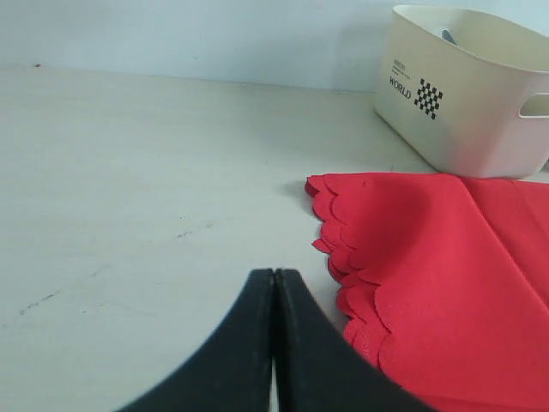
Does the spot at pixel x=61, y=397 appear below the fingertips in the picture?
yes

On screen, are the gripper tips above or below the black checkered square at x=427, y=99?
below

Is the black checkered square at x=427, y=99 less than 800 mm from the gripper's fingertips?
yes

